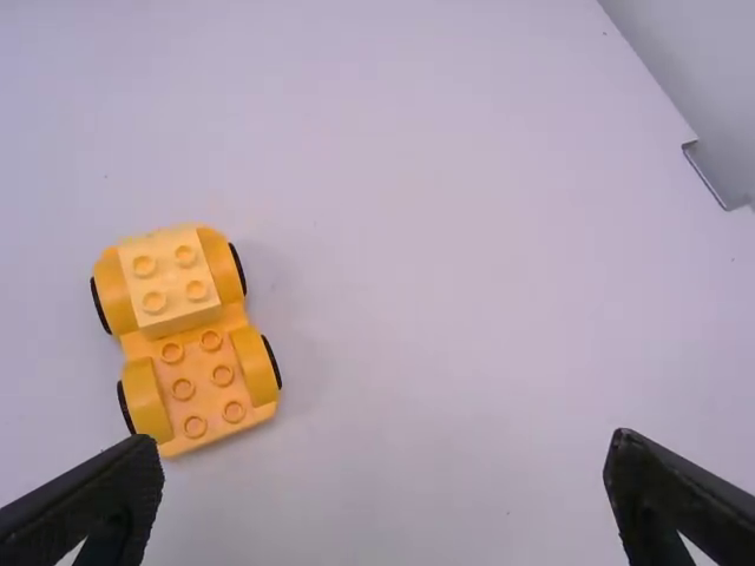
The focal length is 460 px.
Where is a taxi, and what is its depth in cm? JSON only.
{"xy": [194, 341], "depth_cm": 19.4}
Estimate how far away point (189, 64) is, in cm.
27.5
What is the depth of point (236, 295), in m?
0.204
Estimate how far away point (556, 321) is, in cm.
27.4
